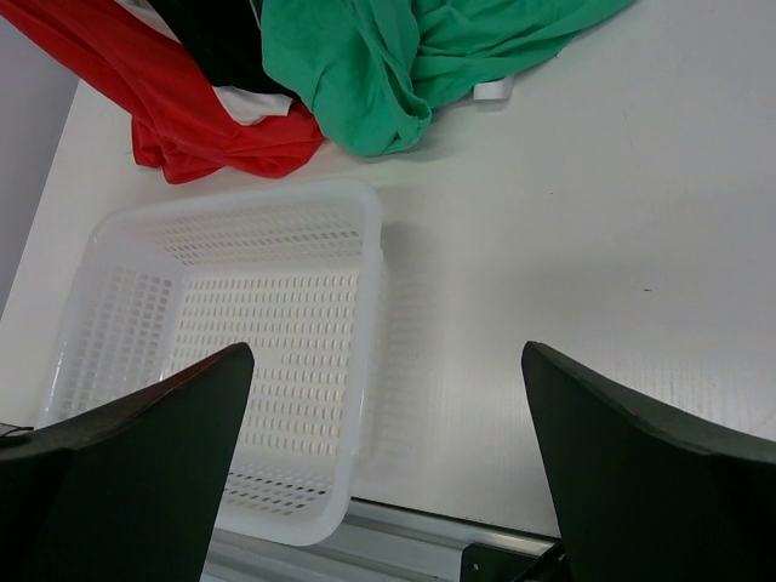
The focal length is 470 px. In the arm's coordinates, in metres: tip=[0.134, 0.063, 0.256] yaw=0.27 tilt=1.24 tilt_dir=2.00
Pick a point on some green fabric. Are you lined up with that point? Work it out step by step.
Green fabric: pixel (432, 39)
Spot straight below the gripper: (522, 414)
Offset right in the picture ≈ -0.041 m
Offset up in the picture ≈ 0.333 m
Picture right, in the arm's axes = (cos(yaw), sin(yaw)) = (cos(0.27), sin(0.27)) = (0.964, 0.267)
Picture up, in the arm's axes = (-sin(yaw), cos(yaw)) = (-0.267, 0.964)
Move = offset right * picture right + offset up * picture up = -0.041 * (0.964, 0.267) + 0.333 * (-0.267, 0.964) = (-0.128, 0.310) m
Target = tip + move = (0.134, 0.063) + (-0.128, 0.310) = (0.006, 0.373) m
Length of the move = sqrt((-0.128)^2 + 0.310^2) = 0.335 m
Lined up (within 0.02 m)? 0.335 >= 0.02, so no
